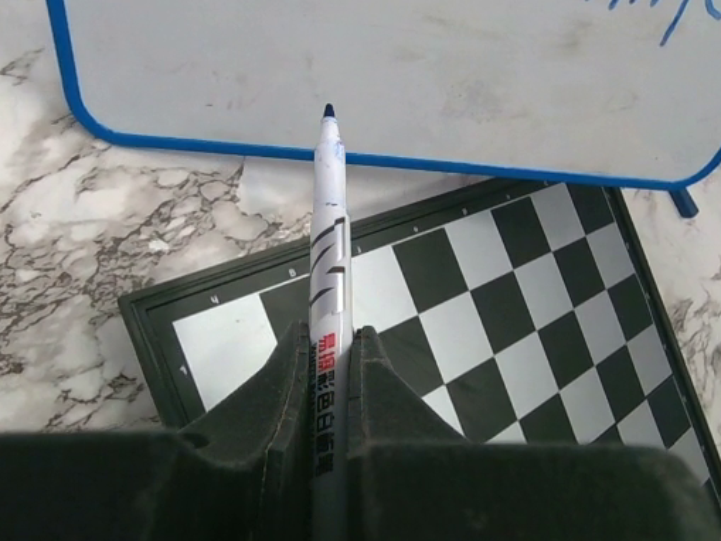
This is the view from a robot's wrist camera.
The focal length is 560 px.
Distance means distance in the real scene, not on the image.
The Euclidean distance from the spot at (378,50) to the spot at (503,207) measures 129 millimetres.
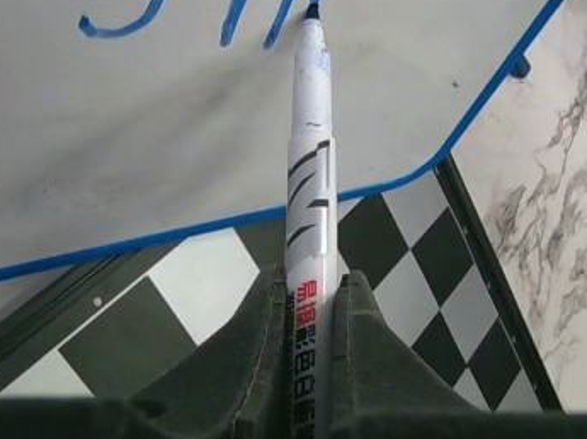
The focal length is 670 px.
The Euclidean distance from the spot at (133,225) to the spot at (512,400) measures 245 millimetres.
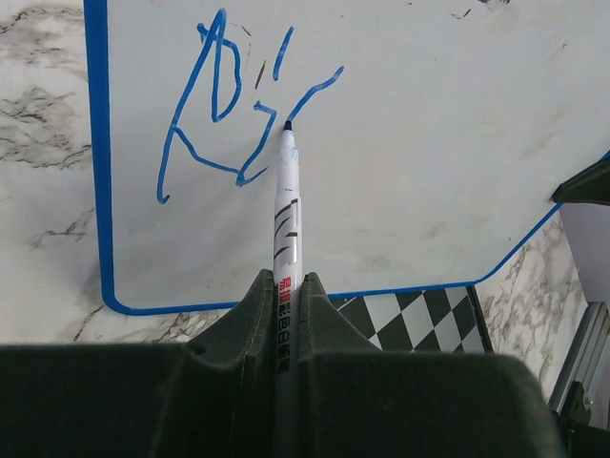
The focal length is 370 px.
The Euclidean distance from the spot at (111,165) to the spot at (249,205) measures 63 millimetres.
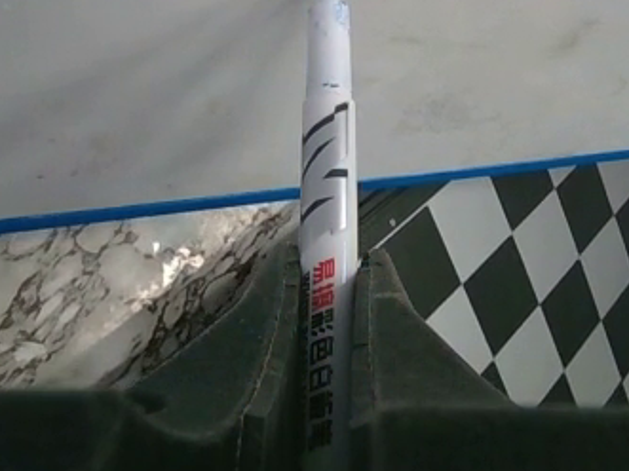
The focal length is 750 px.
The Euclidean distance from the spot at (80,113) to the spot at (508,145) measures 143 millimetres.
